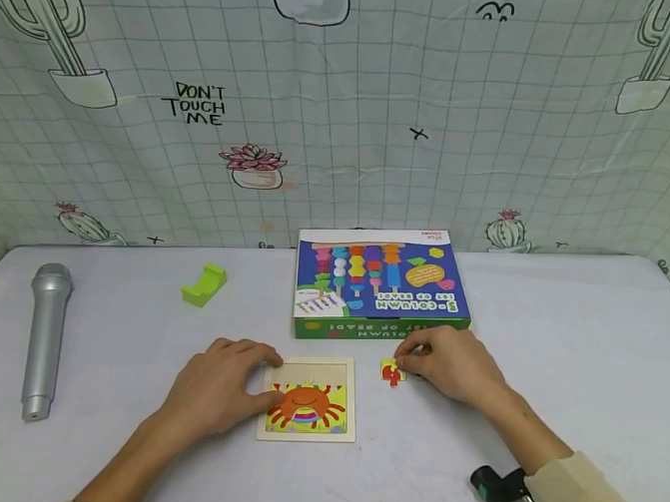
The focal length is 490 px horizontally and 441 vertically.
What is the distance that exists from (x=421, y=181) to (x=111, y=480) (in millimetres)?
489

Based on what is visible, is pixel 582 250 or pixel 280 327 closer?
pixel 280 327

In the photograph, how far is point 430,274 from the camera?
2.167 ft

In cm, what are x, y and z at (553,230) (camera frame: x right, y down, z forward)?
(31.8, -3.5, 70.9)

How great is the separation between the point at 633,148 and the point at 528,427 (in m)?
0.391

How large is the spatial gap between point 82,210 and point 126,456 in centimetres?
37.6

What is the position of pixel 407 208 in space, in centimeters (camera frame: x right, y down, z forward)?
(10.2, -6.7, 68.7)

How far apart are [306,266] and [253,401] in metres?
0.207

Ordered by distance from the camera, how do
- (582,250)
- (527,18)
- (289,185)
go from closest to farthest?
1. (527,18)
2. (289,185)
3. (582,250)

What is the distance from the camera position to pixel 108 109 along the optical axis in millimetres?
526

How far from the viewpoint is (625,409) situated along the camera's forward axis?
22.92 inches

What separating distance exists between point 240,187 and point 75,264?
282 mm

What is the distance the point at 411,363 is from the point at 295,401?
0.472 ft

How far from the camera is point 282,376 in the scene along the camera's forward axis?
60.6cm

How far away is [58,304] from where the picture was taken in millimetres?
640

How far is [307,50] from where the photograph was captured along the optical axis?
1.584ft

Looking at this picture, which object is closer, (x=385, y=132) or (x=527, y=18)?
(x=527, y=18)

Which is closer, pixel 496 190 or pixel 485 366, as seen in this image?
pixel 485 366

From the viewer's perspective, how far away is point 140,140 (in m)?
0.567

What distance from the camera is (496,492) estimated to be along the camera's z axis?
19.15 inches

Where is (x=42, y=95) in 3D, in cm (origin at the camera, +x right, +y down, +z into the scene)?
(-31.5, -18.6, 50.9)

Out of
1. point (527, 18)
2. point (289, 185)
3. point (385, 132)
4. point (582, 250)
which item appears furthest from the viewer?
point (582, 250)

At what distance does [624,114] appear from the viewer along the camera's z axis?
548 mm
